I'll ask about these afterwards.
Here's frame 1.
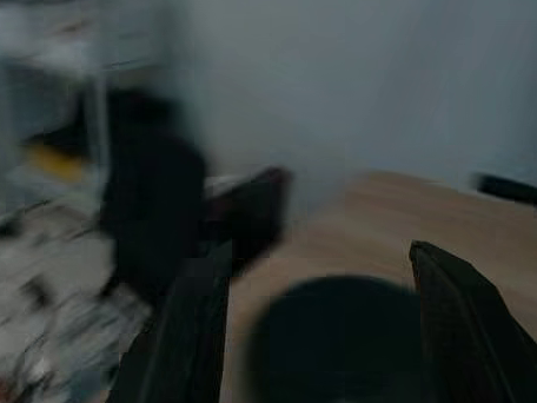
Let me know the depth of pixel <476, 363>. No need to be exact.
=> Somewhere near 7 centimeters.
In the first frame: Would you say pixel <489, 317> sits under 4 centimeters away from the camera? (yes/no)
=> No
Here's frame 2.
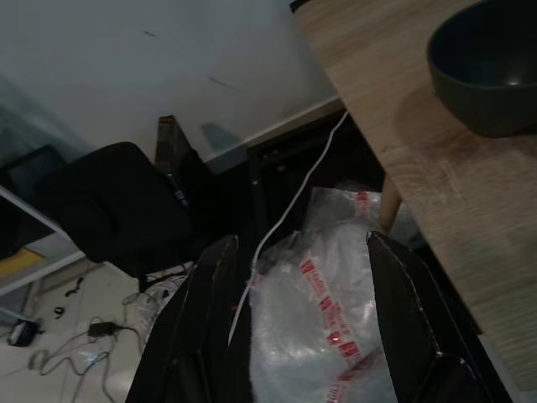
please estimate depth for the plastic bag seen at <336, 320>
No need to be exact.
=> About 67 centimeters.
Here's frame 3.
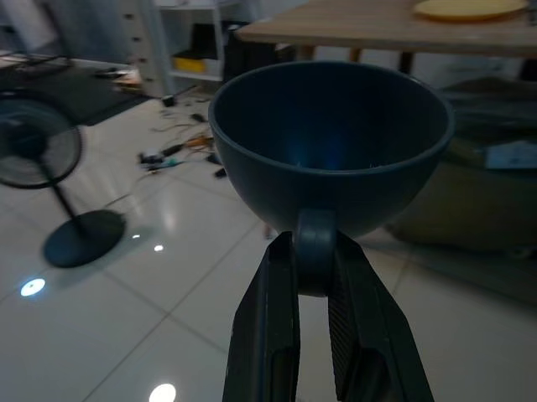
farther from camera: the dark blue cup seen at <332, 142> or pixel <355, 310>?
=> The dark blue cup seen at <332, 142> is more distant.
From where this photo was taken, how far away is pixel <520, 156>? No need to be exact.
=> Roughly 82 centimeters.
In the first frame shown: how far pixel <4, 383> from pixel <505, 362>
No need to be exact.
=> Somewhere around 117 centimeters.
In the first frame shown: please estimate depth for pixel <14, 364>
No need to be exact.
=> Looks like 107 centimeters.
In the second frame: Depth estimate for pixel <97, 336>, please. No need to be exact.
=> Somewhere near 114 centimeters.
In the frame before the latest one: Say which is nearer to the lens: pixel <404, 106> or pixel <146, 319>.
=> It's pixel <404, 106>.
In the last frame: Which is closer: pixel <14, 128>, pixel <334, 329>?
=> It looks like pixel <334, 329> is nearer.
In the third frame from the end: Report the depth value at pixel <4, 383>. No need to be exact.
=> Depth: 101 centimeters.
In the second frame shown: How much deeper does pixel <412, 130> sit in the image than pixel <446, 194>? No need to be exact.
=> It's 5 centimeters farther away.
